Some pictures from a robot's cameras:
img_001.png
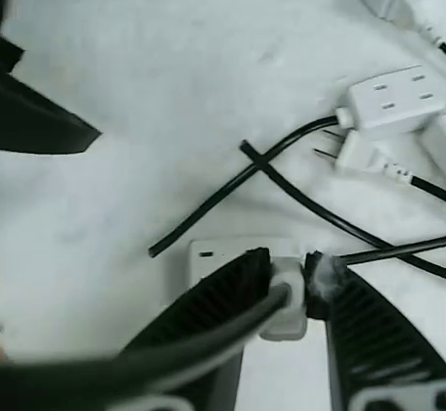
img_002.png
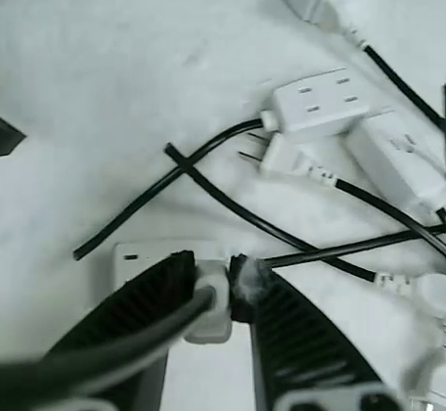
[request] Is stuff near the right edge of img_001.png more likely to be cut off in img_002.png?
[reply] No
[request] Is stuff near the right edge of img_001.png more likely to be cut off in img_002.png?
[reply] No
